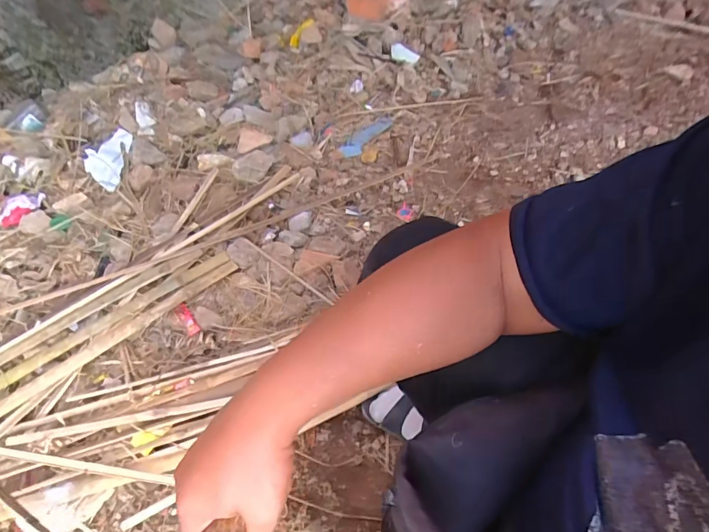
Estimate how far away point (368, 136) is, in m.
1.123
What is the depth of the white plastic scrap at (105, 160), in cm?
107.3
